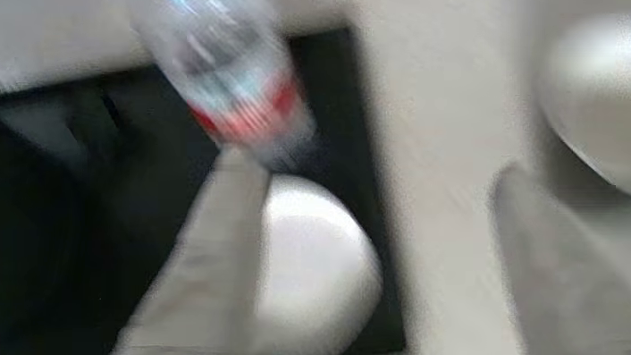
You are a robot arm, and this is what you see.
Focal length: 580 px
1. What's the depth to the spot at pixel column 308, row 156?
about 376 millimeters
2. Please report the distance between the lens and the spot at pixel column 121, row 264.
about 361 millimeters
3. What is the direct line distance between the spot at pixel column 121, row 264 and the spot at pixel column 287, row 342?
about 125 millimeters
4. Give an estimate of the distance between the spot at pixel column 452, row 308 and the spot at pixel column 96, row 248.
about 224 millimeters
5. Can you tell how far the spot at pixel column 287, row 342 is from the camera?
about 304 millimeters
